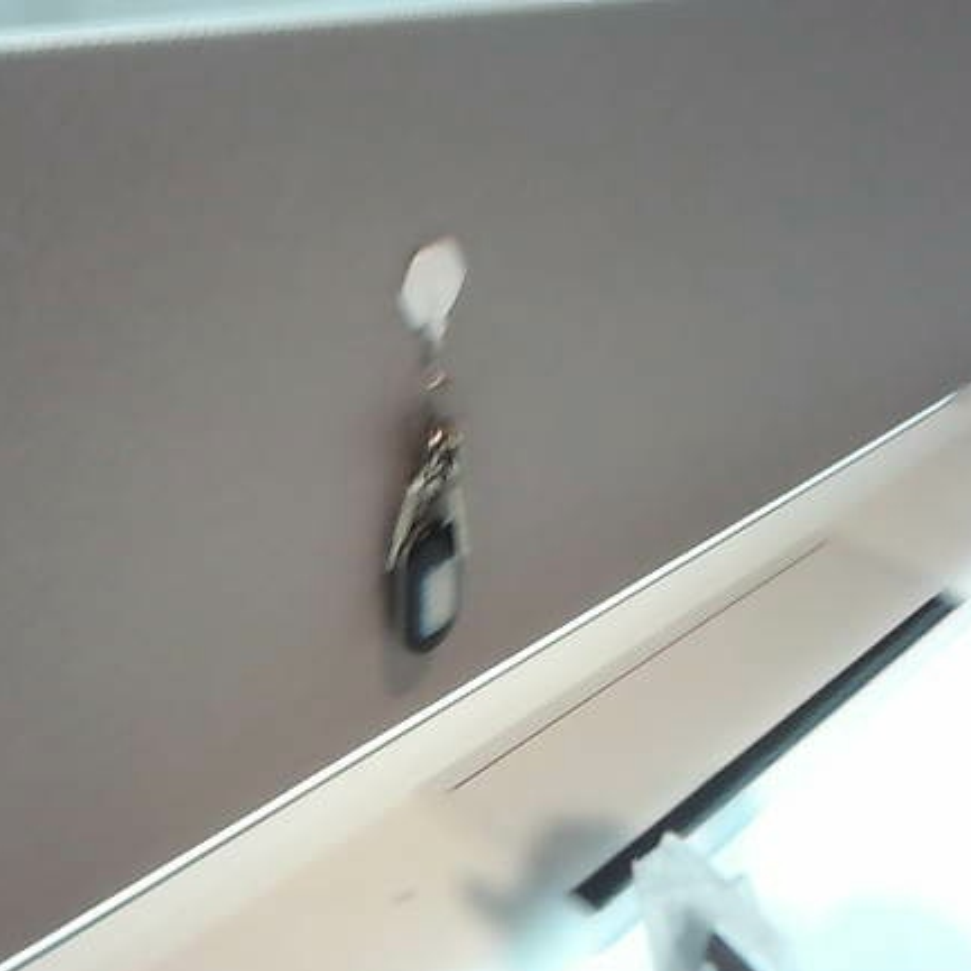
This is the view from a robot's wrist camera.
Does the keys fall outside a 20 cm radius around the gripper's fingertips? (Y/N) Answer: Y.
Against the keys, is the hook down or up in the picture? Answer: Up.
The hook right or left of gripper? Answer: Right.
